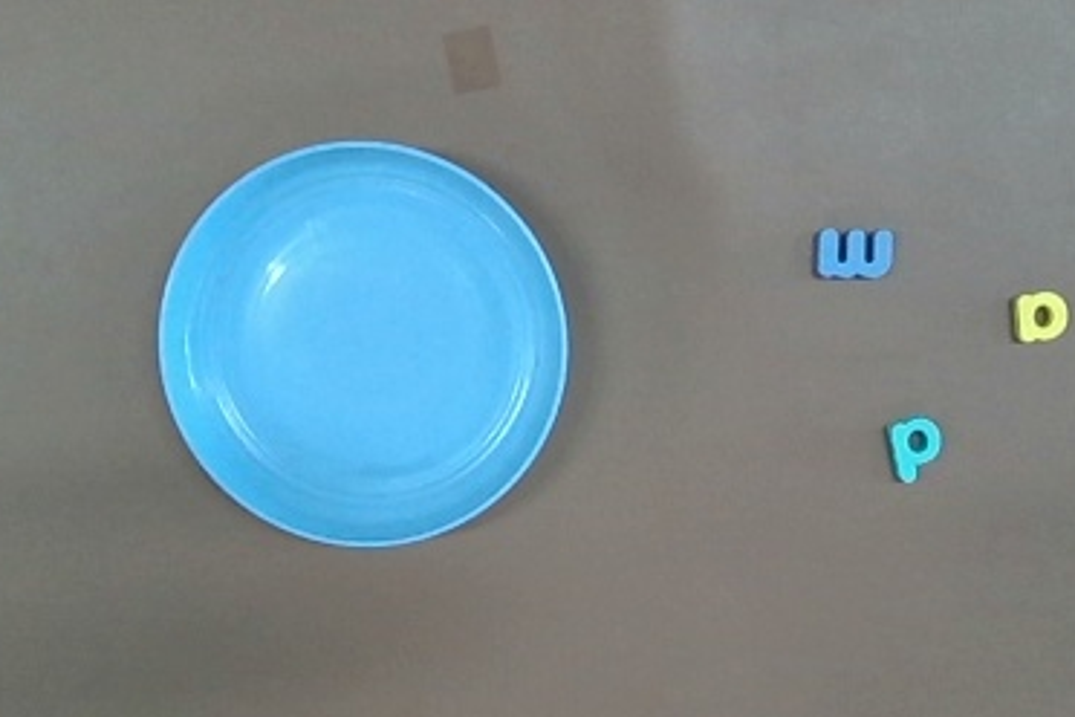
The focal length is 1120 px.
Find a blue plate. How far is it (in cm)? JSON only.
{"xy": [362, 316], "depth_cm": 56.0}
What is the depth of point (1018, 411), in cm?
57.7
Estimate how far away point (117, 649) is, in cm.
58.5
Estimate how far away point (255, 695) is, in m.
0.589
